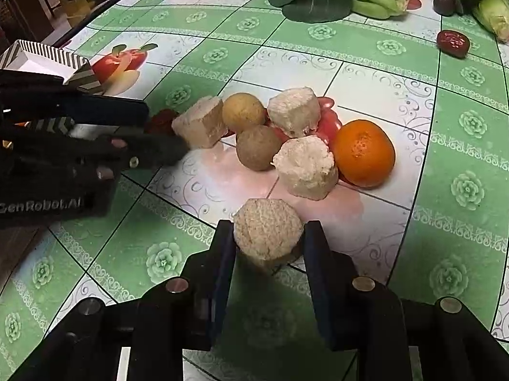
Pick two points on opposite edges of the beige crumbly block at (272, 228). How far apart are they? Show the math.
Real size ≈ 2.7 cm
Opposite edges: (239, 248), (298, 214)
Apparent size = sqrt((298 - 239)^2 + (248 - 214)^2) = 68 px
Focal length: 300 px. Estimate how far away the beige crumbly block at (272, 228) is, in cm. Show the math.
Depth = focal length * real size / apparent size = 300 * 2.7 / 68 = 11.9 cm
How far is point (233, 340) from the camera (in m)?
0.11
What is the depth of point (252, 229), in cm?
11.3
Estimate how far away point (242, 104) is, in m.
0.16
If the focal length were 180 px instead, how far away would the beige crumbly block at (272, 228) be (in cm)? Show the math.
Depth = focal length * real size / apparent size = 180 * 2.7 / 68 = 7.1 cm
